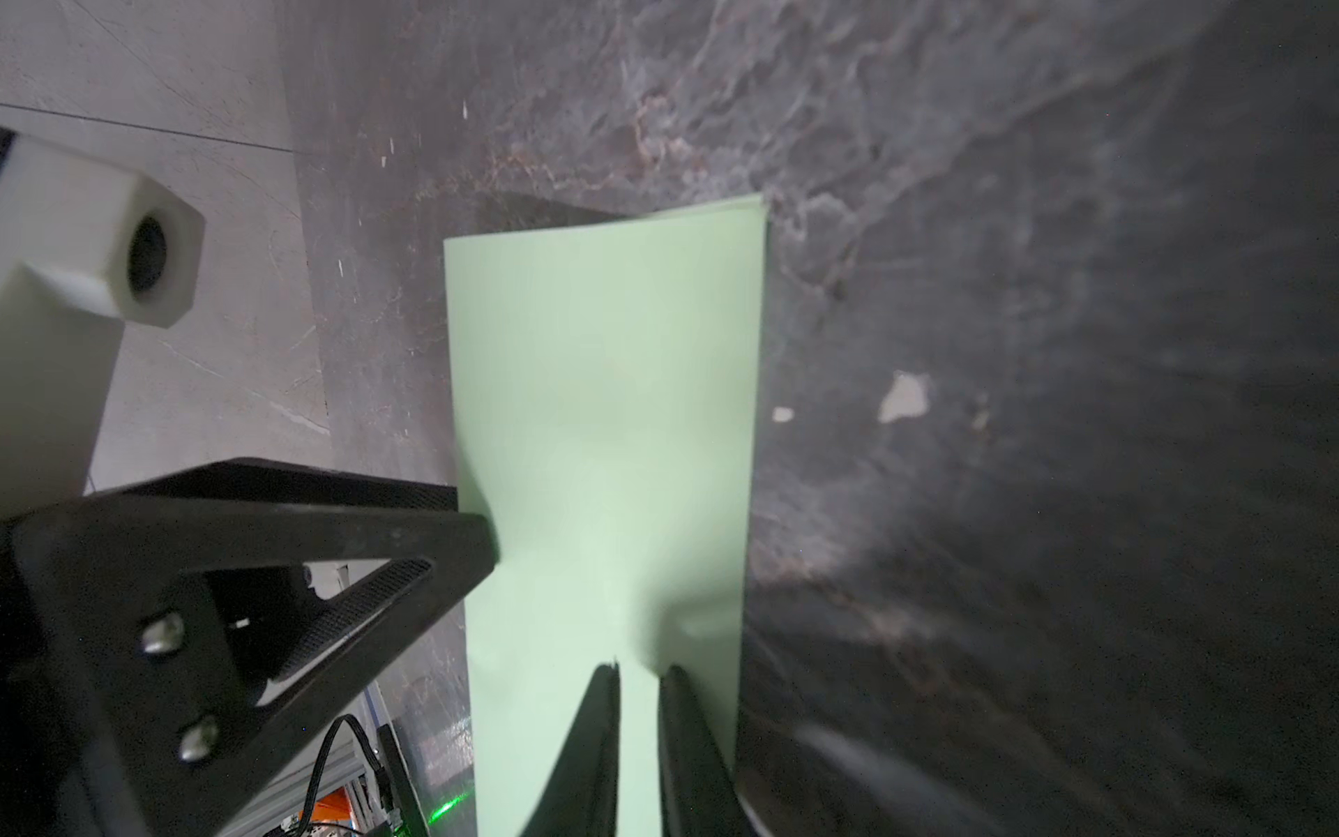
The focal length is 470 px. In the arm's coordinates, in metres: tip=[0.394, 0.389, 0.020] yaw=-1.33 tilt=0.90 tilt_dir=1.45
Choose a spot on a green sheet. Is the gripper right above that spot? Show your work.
Green sheet: pixel (602, 321)
Where the gripper would land: (652, 677)
Gap right in the image ≈ -0.013 m
Gap up in the image ≈ 0.068 m
Image right, in the arm's axes = (cos(yaw), sin(yaw)) = (cos(-1.33), sin(-1.33)) = (0.238, -0.971)
Image up, in the arm's axes = (-sin(yaw), cos(yaw)) = (0.971, 0.238)
Move = gap right × image right + gap up × image up = -0.013 × (0.238, -0.971) + 0.068 × (0.971, 0.238) = (0.063, 0.029) m
New position = tip + move = (0.394, 0.389) + (0.063, 0.029) = (0.457, 0.418) m
Length of the move = √(0.063² + 0.029²) = 0.069 m
Lined up (within 0.02 m)? 0.069 ≥ 0.02, so no
